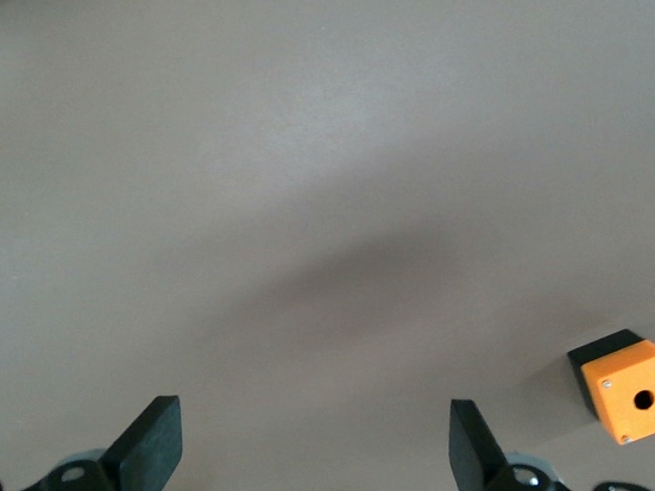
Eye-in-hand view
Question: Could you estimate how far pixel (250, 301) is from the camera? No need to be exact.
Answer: Around 19 in.

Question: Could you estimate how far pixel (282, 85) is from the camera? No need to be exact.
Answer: Around 17 in.

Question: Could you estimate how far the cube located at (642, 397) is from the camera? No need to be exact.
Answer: Around 17 in.

